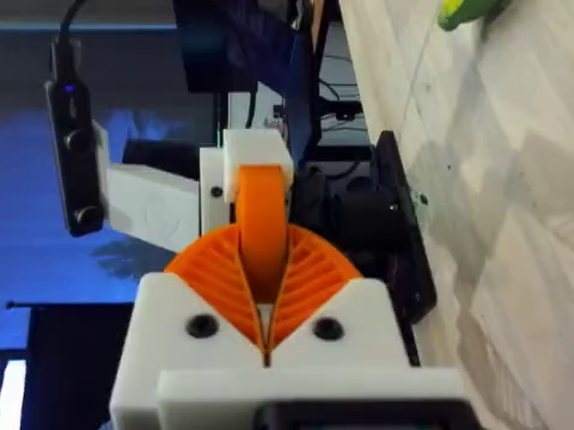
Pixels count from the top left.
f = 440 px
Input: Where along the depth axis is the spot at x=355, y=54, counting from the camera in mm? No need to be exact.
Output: 628 mm
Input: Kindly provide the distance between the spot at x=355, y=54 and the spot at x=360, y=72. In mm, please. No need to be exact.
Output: 37 mm
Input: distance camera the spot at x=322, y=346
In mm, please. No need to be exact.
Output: 133 mm
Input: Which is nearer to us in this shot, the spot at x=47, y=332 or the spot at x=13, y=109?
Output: the spot at x=47, y=332
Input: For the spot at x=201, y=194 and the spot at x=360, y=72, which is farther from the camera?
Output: the spot at x=360, y=72
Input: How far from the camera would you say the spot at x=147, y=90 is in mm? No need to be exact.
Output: 2576 mm
